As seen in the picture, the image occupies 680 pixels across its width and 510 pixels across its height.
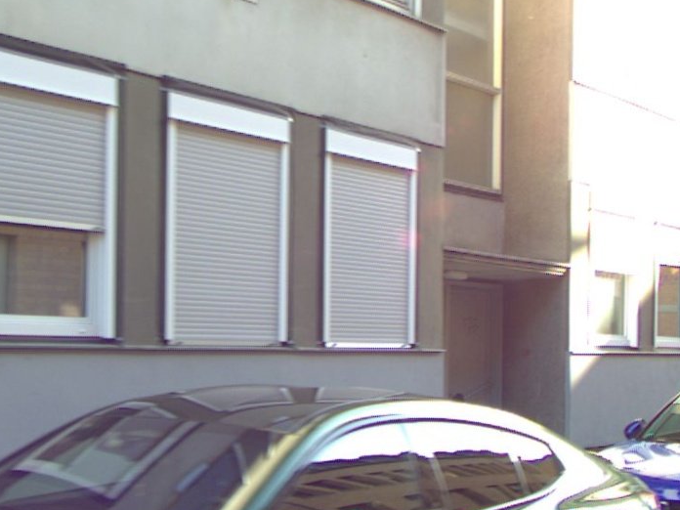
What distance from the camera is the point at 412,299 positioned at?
8.47 m

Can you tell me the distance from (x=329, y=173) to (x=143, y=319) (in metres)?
2.08

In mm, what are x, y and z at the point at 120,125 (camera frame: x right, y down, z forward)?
(-1396, -793, 6096)

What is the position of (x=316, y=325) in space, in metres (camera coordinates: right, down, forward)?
(-0.20, 0.52, 7.45)

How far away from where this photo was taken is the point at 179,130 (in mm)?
6506

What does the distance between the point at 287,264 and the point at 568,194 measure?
4.46m

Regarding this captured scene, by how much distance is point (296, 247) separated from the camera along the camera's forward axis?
735 centimetres

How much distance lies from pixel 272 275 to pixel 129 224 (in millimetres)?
1368

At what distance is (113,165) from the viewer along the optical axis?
6.07m

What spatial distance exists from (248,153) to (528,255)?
3.91 m

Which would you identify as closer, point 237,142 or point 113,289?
point 113,289

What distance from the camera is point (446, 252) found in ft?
28.9

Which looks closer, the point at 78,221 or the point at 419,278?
the point at 78,221

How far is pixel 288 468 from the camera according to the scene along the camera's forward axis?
16.4ft

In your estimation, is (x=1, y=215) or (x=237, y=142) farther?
(x=237, y=142)

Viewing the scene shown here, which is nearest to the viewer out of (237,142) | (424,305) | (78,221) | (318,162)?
(78,221)

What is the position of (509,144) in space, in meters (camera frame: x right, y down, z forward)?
(1.75, -1.12, 11.15)

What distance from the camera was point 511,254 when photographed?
971 cm

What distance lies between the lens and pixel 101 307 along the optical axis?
599 centimetres

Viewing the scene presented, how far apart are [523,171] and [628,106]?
4.82ft

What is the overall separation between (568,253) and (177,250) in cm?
542

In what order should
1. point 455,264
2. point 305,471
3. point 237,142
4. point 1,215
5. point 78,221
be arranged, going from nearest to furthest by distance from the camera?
point 305,471
point 1,215
point 78,221
point 237,142
point 455,264

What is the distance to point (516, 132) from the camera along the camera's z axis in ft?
36.5
